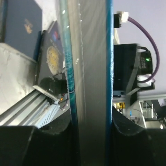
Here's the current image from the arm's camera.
Judging from the image, how far is the teal book at pixel <90, 69> from the black-and-gold book at pixel <52, 57>? 45.4 cm
Estimate the camera's range to the black-and-gold book at pixel <52, 57>. 50.3 cm
Would you say point <132, 34> lies more than 32 cm from where the camera is? True or false? true
Judge whether the teal book at pixel <90, 69> lies more than 5 cm away from the camera. True or false? true
